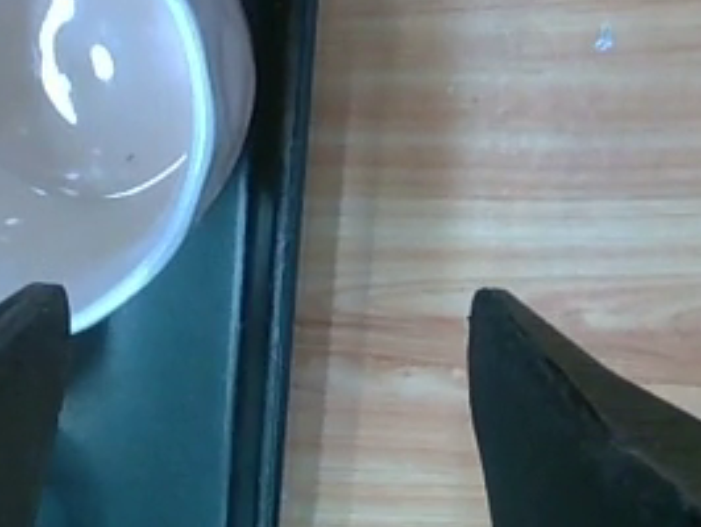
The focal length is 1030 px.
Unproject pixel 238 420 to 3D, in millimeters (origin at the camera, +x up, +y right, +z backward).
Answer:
(-42, -30, -277)

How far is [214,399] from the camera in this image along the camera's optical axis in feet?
0.91

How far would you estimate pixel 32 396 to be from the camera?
0.433 ft

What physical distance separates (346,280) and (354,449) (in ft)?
0.16

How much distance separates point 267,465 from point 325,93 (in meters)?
0.10

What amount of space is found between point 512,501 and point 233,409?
16.5 cm

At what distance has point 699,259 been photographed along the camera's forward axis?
0.27m

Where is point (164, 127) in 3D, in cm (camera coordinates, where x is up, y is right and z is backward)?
(3.4, -4.7, -25.4)

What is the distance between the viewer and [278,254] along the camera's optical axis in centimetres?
24.9

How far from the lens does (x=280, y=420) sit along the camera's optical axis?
26.0cm

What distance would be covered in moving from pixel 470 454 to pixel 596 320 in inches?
1.95

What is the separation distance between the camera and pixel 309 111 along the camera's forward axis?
0.806 ft

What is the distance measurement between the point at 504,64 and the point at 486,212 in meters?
0.04

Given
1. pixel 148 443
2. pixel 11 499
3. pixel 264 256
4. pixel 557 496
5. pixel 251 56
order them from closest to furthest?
pixel 557 496 → pixel 11 499 → pixel 251 56 → pixel 264 256 → pixel 148 443

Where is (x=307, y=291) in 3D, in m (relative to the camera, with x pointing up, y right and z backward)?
(-0.007, -0.012, -0.270)

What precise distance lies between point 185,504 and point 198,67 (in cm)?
15.4

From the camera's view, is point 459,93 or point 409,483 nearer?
point 459,93

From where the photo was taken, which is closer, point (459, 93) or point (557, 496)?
point (557, 496)

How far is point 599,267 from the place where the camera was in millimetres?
266

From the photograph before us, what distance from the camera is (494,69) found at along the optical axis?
0.25 m

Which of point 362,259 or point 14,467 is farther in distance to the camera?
point 362,259

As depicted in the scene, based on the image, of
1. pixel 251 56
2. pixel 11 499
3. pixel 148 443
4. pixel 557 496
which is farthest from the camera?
pixel 148 443

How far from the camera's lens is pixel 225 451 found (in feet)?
0.93
